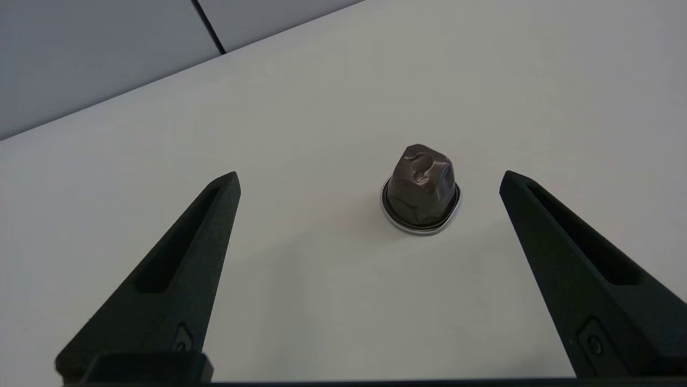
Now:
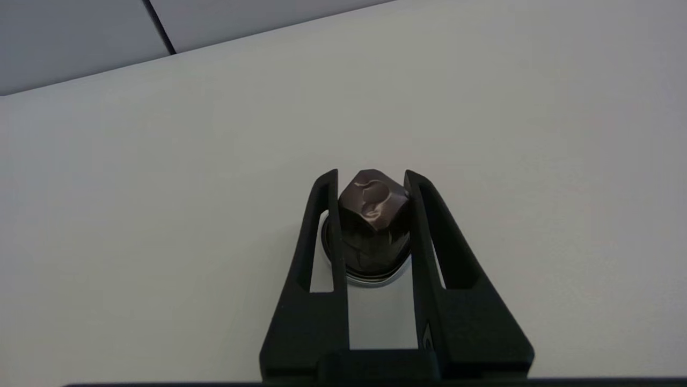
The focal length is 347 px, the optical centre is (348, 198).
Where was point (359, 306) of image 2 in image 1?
[418, 252]
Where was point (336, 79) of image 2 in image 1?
[373, 61]
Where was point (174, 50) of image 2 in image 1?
[224, 50]
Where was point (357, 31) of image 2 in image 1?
[386, 11]
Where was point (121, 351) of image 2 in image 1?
[237, 299]
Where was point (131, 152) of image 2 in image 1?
[207, 144]
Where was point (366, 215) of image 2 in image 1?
[417, 181]
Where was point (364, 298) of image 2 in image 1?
[422, 245]
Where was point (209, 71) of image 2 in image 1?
[258, 65]
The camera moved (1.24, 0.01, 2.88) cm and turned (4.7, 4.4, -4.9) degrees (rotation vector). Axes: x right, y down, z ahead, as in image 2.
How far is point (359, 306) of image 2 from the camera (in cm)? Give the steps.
In image 1: (418, 252)
Lens distortion: small
With the camera's turn undone = (418, 252) rotated by (-4.7, -4.4, 4.9) degrees = (386, 285)
Parallax in x = 386 − 359 = 27 px
Pixels from centre = 386 − 348 = 38 px
Depth = (focal length × move right − pixels from centre × move ahead) / parallax = (347 × 1.24 − 38 × 2.88) / 27 = (430.28 − 109.44) / 27 = 320.84 / 27 = 11.9 cm
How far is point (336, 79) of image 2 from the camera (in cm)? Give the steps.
In image 1: (373, 61)
Lens distortion: small
With the camera's turn undone = (373, 61) rotated by (-4.7, -4.4, 4.9) degrees = (356, 95)
Parallax in x = 356 − 336 = 20 px
Pixels from centre = 356 − 348 = 8 px
Depth = (focal length × move right − pixels from centre × move ahead) / parallax = (347 × 1.24 − 8 × 2.88) / 20 = (430.28 − 23.04) / 20 = 407.24 / 20 = 20.4 cm
